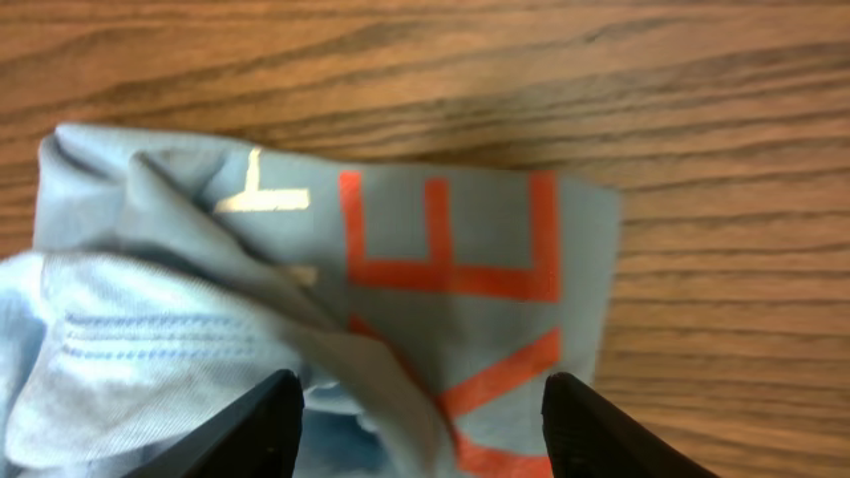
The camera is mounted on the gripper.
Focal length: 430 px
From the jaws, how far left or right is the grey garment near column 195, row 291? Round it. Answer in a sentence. Lining my fingers up with the grey garment near column 195, row 291 takes a sideways move of 2 inches left.
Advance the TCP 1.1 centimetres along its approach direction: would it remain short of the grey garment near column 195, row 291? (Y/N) Y.
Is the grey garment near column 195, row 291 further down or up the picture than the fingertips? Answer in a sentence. The grey garment near column 195, row 291 is further up in the picture.
